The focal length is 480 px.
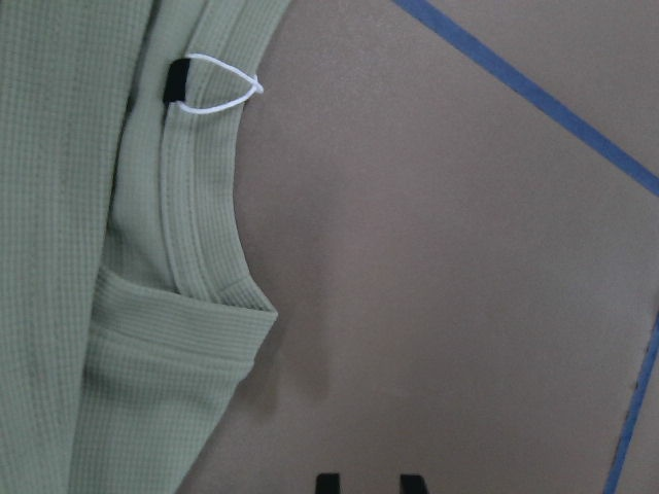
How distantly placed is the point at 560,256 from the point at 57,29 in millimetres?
242

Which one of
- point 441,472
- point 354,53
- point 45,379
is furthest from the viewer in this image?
point 441,472

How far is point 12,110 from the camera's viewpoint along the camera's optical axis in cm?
14.6

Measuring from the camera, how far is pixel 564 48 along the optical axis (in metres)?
0.246

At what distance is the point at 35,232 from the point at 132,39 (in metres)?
0.070

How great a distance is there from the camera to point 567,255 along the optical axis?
0.252m

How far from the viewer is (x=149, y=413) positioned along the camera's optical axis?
16.5 centimetres

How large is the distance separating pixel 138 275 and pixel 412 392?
5.01 inches

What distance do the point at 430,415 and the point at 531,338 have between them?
0.227ft

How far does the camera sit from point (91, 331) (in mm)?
157

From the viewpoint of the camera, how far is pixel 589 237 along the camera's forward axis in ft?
0.848

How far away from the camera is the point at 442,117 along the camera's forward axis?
0.216 m

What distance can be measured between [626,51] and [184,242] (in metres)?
0.262

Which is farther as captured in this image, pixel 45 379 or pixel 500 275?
pixel 500 275

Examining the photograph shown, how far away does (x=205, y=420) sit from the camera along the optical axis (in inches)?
6.76

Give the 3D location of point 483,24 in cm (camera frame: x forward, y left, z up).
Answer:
(22.3, -7.2, 10.4)

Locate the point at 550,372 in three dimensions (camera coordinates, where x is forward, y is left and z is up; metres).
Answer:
(0.250, -0.115, -0.067)

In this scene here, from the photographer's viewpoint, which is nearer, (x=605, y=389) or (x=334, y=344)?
(x=334, y=344)

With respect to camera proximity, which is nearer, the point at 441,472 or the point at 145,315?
the point at 145,315

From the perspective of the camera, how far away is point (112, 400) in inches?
6.30

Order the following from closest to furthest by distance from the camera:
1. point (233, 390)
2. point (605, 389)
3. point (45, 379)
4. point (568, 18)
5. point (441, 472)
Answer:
point (45, 379), point (233, 390), point (441, 472), point (568, 18), point (605, 389)

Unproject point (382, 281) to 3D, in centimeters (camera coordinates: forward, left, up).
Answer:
(20.6, -2.2, -1.6)
